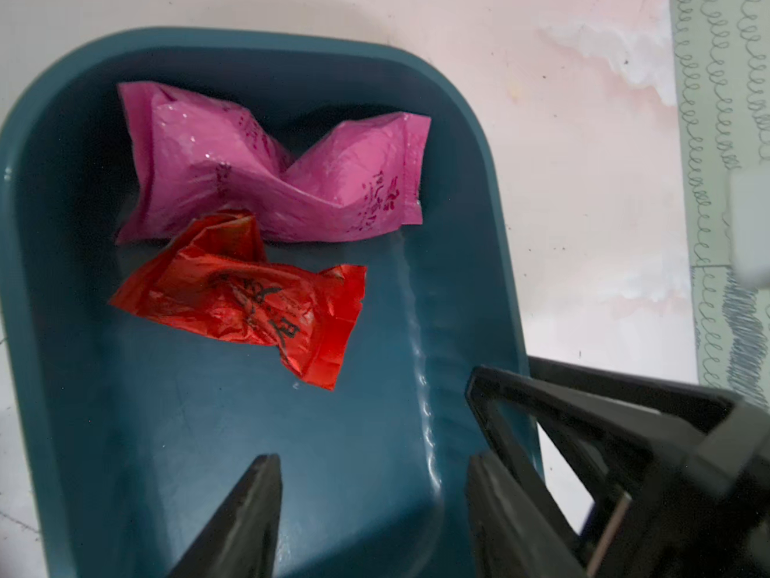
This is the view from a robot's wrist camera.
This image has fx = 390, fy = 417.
The gripper-frame move from the fingertips to the dark teal rounded plastic tub @ (4, 253) is 9.0 centimetres left, 4.6 centimetres up and 2.3 centimetres forward.
